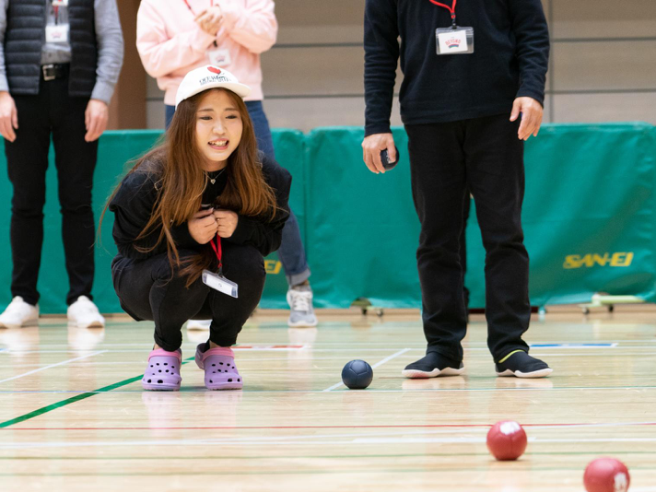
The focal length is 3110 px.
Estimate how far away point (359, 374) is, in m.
9.56
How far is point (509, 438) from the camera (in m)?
8.21
